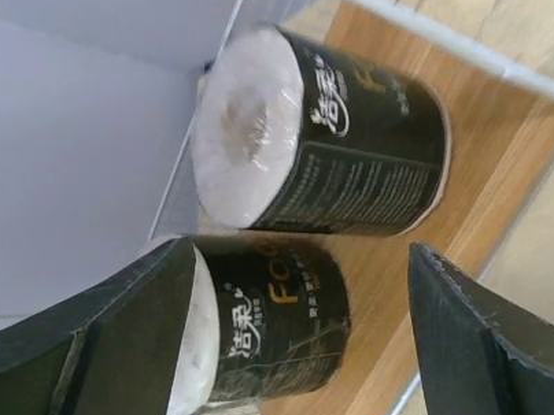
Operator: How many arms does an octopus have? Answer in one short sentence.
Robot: An octopus has eight arms.
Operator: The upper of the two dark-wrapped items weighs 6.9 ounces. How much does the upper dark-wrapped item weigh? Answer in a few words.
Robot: 6.9 ounces
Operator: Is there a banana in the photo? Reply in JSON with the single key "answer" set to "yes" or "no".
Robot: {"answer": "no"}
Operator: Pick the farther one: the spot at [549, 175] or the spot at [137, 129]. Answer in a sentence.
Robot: Between the spot at [137, 129] and the spot at [549, 175], the one that lies farther from the camera is the spot at [137, 129].
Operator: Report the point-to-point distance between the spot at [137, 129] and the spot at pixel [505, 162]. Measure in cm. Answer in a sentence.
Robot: The spot at [137, 129] and the spot at pixel [505, 162] sit about 37.0 centimetres from each other.
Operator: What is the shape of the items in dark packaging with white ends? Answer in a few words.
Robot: Cylindrical, with round ends
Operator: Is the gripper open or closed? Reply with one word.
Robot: Open
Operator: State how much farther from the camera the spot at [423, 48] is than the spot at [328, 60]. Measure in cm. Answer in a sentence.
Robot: From the camera, the spot at [423, 48] is more distant than the spot at [328, 60] by 6.4 centimetres.
